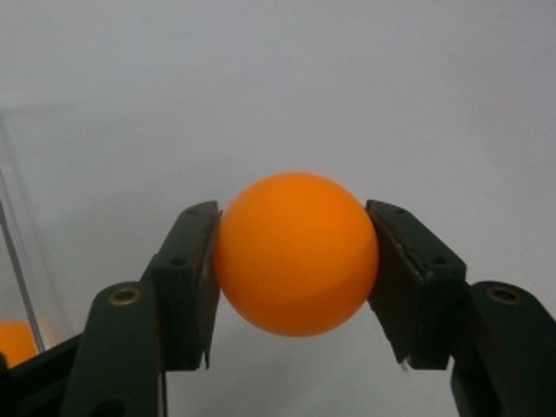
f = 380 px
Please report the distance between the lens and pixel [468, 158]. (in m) 0.263
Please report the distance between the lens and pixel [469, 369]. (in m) 0.068
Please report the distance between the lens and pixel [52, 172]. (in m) 0.172
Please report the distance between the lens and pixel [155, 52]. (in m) 0.231
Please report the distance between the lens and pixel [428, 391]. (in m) 0.174
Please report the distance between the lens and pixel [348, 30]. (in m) 0.301
